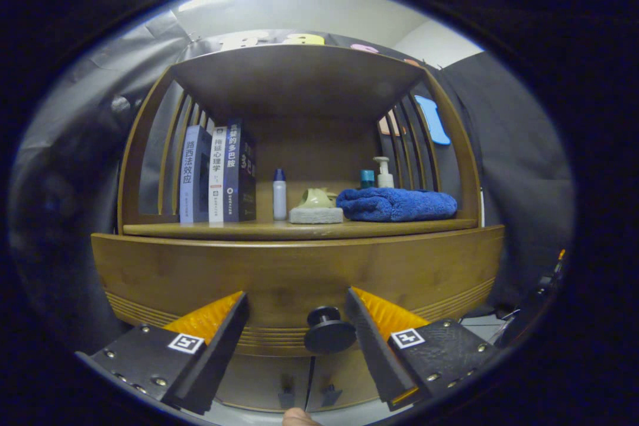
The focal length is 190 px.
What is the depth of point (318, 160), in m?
0.565
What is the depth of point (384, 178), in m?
0.475
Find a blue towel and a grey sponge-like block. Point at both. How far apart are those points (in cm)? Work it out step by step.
Blue towel: pixel (371, 205), depth: about 27.0 cm
Grey sponge-like block: pixel (319, 215), depth: about 26.6 cm
Difference in the image plane: about 8.2 cm
Depth difference = 27.0 - 26.6 = 0.4 cm
Distance = sqrt(difference in the image plane^2 + depth difference^2) = sqrt(8.2^2 + 0.4^2) = 8.2 cm
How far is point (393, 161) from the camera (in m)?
0.519
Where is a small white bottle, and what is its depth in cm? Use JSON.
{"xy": [280, 179], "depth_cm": 47.6}
